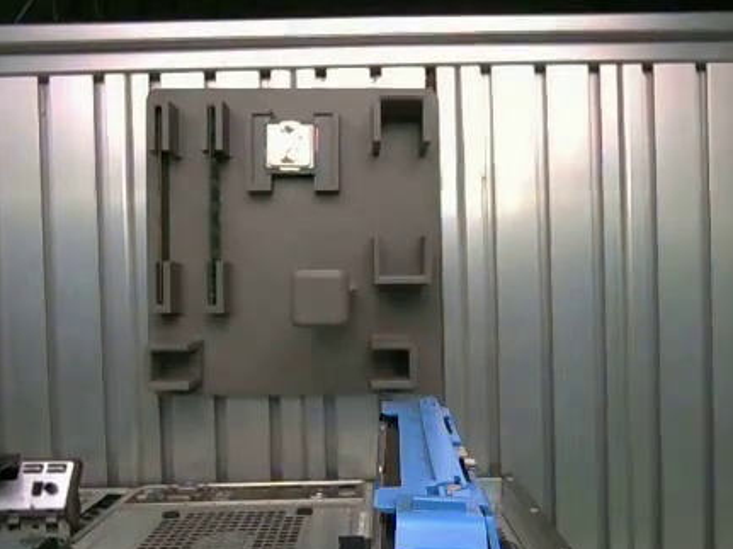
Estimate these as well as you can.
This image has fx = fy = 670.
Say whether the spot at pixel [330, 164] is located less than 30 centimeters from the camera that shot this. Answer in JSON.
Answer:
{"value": false}
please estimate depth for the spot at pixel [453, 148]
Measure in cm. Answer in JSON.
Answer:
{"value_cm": 49.3}
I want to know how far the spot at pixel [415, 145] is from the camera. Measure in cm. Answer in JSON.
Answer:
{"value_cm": 48.6}
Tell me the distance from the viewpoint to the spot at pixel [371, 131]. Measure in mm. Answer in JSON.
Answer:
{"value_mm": 468}
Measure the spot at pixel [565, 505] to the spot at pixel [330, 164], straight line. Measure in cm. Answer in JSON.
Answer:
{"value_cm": 30.1}
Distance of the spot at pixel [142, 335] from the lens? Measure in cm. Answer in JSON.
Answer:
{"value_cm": 49.2}
